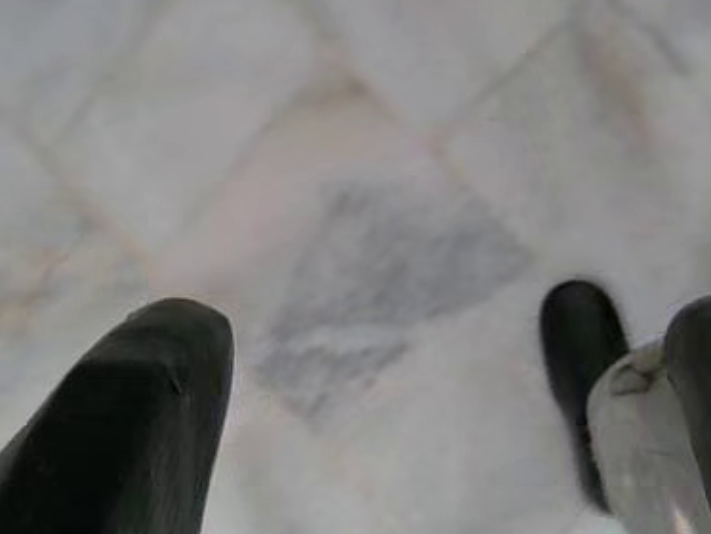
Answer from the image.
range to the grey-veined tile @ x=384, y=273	66 cm
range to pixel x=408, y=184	66 cm
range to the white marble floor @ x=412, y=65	67 cm
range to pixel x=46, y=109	72 cm
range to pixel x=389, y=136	67 cm
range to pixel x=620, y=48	65 cm
